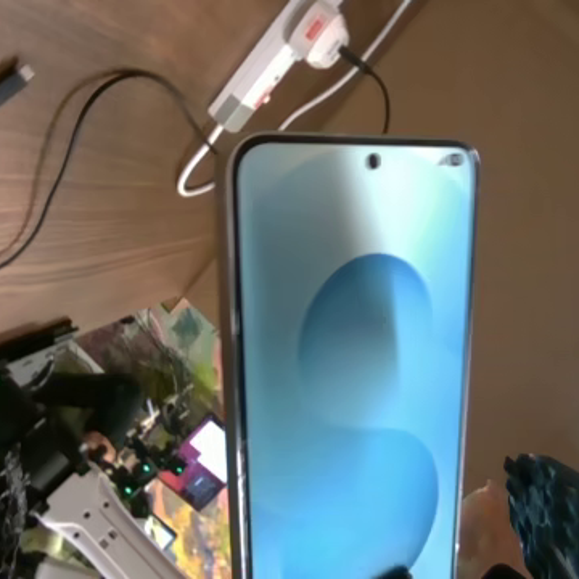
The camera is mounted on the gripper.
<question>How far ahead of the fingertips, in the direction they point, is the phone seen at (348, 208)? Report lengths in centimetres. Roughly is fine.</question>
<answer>4</answer>
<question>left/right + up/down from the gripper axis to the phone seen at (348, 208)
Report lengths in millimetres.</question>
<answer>right 16, then up 38</answer>
